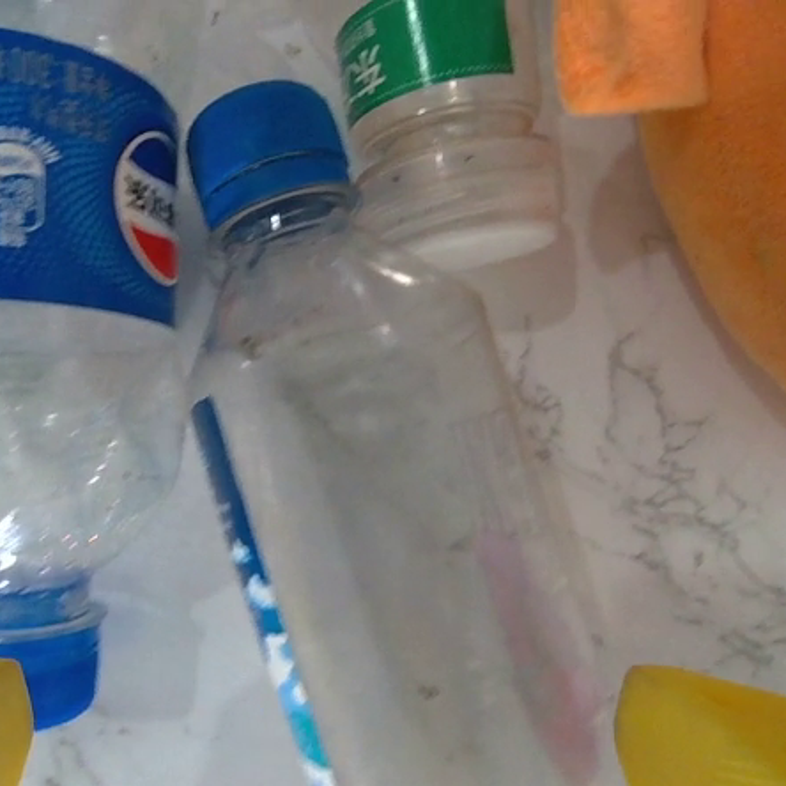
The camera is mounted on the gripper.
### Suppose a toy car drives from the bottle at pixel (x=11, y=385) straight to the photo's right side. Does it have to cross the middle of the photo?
yes

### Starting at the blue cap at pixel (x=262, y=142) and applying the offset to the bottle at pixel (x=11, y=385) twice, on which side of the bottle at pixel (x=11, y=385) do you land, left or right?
left

